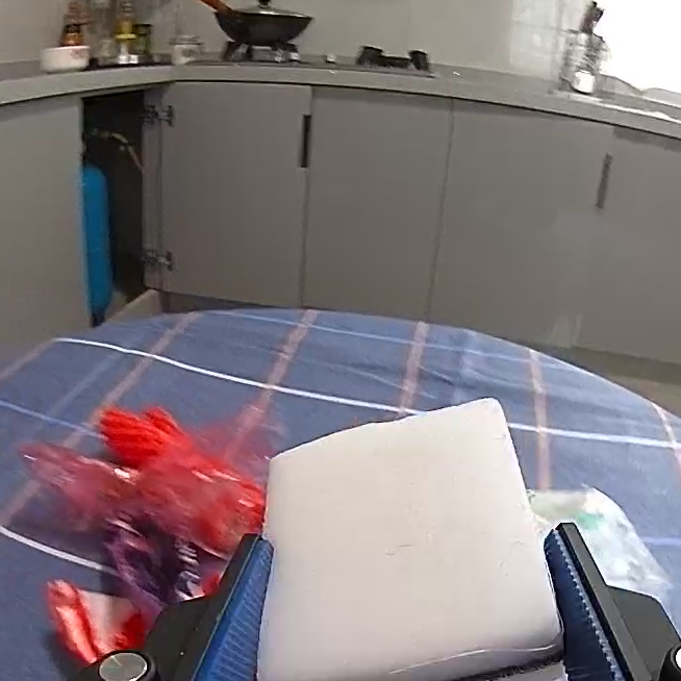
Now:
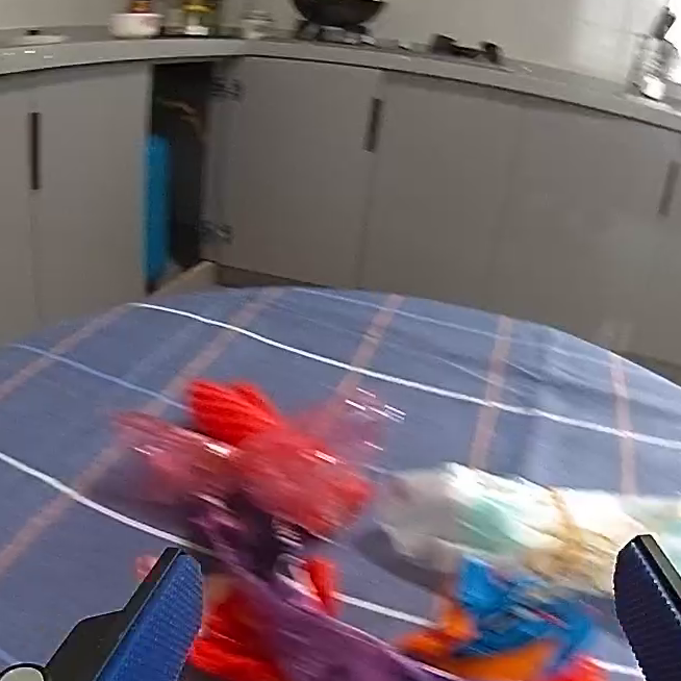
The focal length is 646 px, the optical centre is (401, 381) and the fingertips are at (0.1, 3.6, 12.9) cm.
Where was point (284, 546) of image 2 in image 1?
[185, 564]
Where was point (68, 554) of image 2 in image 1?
out of view
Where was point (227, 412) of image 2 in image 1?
[131, 438]
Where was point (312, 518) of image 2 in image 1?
[209, 535]
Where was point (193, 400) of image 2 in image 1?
[104, 428]
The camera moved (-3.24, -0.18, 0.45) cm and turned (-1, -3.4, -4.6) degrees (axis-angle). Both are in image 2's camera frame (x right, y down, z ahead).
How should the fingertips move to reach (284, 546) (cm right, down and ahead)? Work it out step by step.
Match in image 1: (185, 564)
Lens distortion: too large to triangulate
Depth ≈ 23.5 cm
Right of the camera ≈ -4.4 cm
Down from the camera ≈ 6.2 cm
Offset = (right, down, depth) − fingertips = (-4.4, 6.2, 23.5) − (0.1, 3.6, 12.9) = (-4.5, 2.6, 10.6) cm
Between the fingers? no
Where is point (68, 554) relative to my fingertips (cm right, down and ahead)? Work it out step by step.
Match in image 1: out of view, so can't triangulate
Depth ≈ 24.6 cm
Right of the camera ≈ -14.5 cm
Down from the camera ≈ 7.5 cm
Offset = (right, down, depth) − fingertips = (-14.5, 7.5, 24.6) − (0.1, 3.6, 12.9) = (-14.6, 3.9, 11.7) cm
Between the fingers? no
